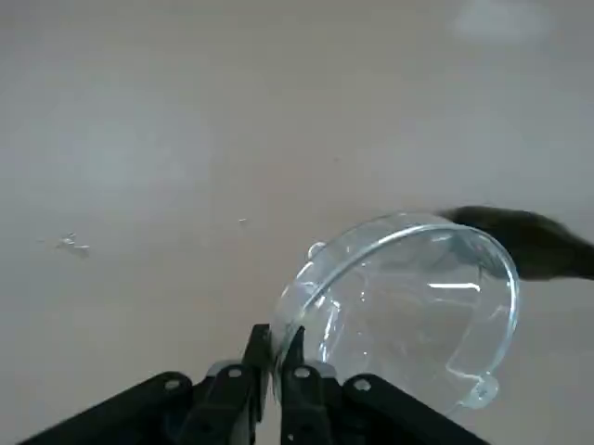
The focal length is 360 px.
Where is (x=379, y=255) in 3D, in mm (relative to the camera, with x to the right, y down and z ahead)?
(39, 13, 175)

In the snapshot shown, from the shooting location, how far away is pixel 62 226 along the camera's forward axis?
1.732 feet

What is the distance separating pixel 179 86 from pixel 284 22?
0.177 meters

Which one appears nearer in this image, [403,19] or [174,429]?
[174,429]

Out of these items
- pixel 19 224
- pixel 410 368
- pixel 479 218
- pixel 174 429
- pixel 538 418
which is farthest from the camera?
pixel 538 418

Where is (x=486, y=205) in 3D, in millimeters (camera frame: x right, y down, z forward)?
(298, -35, 567)

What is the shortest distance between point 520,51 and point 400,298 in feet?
1.809

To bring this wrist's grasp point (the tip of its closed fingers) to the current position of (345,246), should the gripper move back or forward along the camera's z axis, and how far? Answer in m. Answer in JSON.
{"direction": "back", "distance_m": 0.019}

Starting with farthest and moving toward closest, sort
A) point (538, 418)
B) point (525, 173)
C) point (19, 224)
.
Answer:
point (538, 418)
point (525, 173)
point (19, 224)

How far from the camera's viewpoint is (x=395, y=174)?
1.812 feet

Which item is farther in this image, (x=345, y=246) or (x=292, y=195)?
(x=292, y=195)

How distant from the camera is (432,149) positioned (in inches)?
21.71

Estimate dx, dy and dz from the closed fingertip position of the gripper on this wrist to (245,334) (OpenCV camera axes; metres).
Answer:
(-0.075, 0.117, 0.410)

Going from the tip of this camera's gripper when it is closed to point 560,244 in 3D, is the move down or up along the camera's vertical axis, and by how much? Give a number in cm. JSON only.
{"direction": "up", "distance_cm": 3.3}

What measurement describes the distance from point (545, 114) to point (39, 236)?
2.594 ft

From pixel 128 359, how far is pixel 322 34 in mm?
573

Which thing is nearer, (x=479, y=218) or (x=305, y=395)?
(x=305, y=395)

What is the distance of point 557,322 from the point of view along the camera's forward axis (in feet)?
1.966

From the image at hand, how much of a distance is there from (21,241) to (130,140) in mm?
220

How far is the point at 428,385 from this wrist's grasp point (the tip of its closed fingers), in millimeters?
88

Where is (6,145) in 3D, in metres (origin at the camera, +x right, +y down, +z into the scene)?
(-0.416, -0.118, 0.508)

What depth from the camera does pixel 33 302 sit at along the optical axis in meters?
0.538

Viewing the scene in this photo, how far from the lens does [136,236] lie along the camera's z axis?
1.763 ft

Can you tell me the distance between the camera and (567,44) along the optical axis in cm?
54.6

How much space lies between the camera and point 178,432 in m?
0.076

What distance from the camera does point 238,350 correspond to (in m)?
0.568

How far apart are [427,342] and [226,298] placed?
0.414 meters
